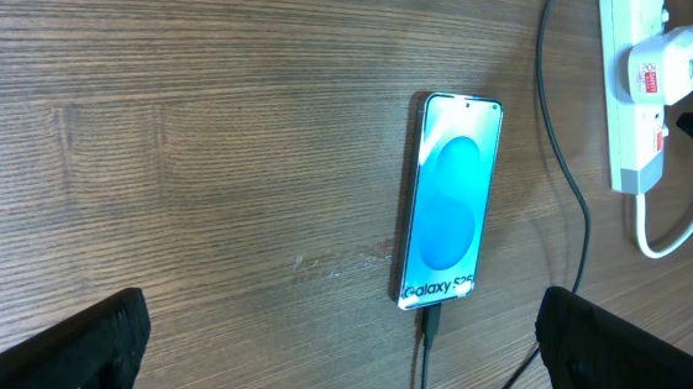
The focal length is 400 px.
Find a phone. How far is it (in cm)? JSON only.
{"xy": [456, 147], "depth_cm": 26.4}
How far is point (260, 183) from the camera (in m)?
0.21
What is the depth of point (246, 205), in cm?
20.9
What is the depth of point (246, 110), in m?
0.20
